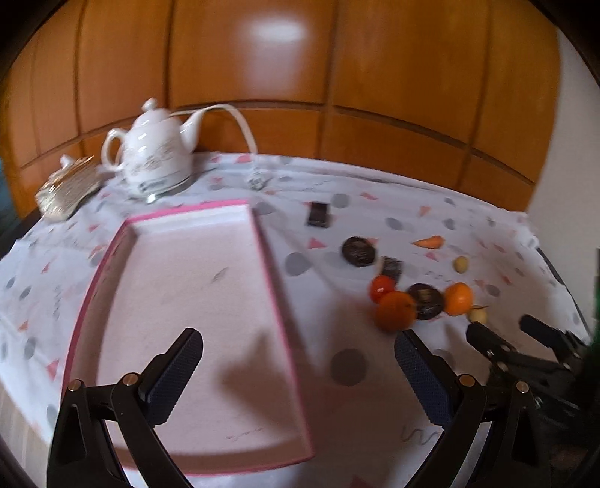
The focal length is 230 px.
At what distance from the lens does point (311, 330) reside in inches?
7.69

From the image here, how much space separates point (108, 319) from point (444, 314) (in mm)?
370

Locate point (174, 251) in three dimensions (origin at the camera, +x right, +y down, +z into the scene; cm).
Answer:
(-15.4, -1.3, 25.7)

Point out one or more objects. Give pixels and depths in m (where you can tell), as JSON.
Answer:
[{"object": "empty pink-rimmed tray", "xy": [206, 306], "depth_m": 0.202}, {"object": "white kettle", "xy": [158, 154], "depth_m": 0.323}, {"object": "gold tissue box", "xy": [69, 188]}]

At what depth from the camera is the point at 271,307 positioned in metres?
0.183

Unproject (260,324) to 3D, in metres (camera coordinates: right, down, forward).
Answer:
(-0.032, 0.054, 0.194)

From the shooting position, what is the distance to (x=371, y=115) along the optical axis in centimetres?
42.4

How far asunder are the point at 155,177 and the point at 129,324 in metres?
0.292

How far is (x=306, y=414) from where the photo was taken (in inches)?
5.50

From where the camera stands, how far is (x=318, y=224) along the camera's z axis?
31.9 centimetres

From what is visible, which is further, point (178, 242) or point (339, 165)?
point (339, 165)

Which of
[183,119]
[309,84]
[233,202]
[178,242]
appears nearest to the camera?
[178,242]

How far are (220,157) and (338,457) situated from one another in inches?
21.31

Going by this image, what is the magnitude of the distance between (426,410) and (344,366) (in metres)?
0.111

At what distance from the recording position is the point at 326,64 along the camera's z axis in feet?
1.144

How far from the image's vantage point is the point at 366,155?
48.3 centimetres

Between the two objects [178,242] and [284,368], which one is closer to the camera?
[284,368]

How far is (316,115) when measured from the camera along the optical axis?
431 mm
